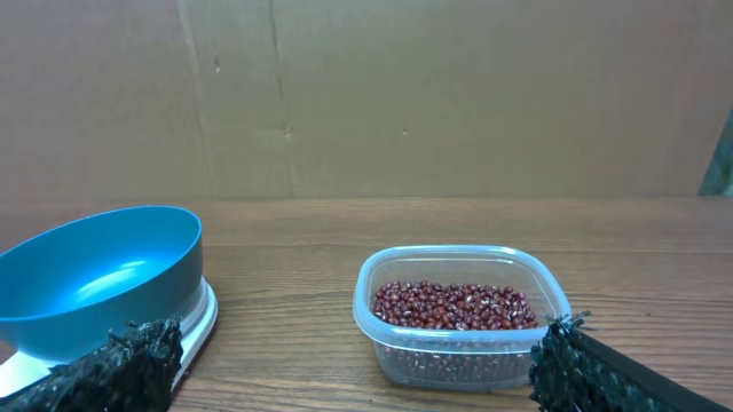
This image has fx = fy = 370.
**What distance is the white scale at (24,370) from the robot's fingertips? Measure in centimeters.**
36.1

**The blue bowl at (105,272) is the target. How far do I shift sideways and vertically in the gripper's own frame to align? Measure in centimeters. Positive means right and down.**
-26.2, 14.7

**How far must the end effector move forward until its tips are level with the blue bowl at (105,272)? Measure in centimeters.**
23.7

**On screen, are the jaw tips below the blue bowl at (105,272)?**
yes

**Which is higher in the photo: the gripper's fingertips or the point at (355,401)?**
the gripper's fingertips

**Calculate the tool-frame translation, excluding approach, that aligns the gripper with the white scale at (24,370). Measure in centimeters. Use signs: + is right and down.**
-27.9, 17.8

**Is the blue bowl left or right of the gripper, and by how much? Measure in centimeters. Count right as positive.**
-26.2

